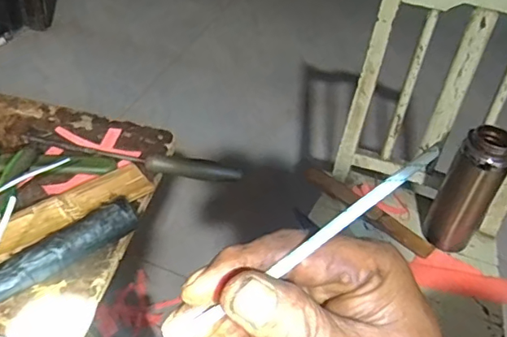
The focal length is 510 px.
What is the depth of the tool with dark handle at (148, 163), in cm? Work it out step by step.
Edge pixels: (29, 141), (240, 171)
Physical span ~ 23.5 cm
Span in the image = sqrt((240 - 29)**2 + (171 - 141)**2) = 213 px
Distance = focal length * physical span / span in the image = 510 * 23.5 / 213 = 56.3 cm
